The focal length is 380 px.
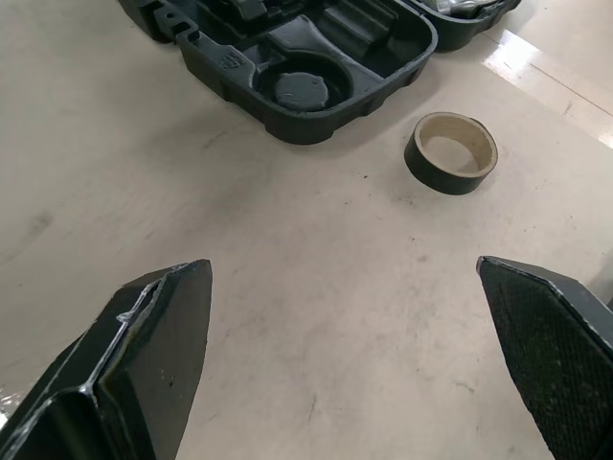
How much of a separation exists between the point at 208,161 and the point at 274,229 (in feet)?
0.197

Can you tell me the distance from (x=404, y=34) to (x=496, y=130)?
94 mm

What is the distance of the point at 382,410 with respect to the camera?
0.169 meters

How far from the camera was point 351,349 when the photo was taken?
18.0 centimetres

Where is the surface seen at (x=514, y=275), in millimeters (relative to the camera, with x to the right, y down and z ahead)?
(48, 10, 83)

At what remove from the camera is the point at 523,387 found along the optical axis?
0.264ft

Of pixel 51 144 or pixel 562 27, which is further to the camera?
pixel 562 27

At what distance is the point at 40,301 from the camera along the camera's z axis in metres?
0.180

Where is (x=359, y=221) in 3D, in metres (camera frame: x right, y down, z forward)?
(0.033, -0.005, 0.214)

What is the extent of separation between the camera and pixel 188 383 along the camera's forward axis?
0.081 m

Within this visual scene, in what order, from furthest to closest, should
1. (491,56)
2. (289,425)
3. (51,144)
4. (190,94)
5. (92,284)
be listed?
(491,56) > (190,94) > (51,144) > (92,284) > (289,425)

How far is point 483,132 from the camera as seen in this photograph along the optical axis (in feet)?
0.767

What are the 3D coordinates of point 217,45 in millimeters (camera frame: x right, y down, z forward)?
(-52, -117, 235)

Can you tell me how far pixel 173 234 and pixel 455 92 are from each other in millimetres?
218

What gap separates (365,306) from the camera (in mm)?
191

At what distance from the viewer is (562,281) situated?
7.3cm

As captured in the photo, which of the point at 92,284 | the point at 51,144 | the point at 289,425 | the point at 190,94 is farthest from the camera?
the point at 190,94

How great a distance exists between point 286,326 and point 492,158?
157 millimetres

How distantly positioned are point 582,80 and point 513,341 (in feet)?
0.995

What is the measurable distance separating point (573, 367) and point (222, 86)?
0.231 m

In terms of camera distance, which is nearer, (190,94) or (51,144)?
(51,144)

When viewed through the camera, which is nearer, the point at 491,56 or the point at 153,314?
the point at 153,314

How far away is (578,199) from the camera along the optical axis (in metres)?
0.233
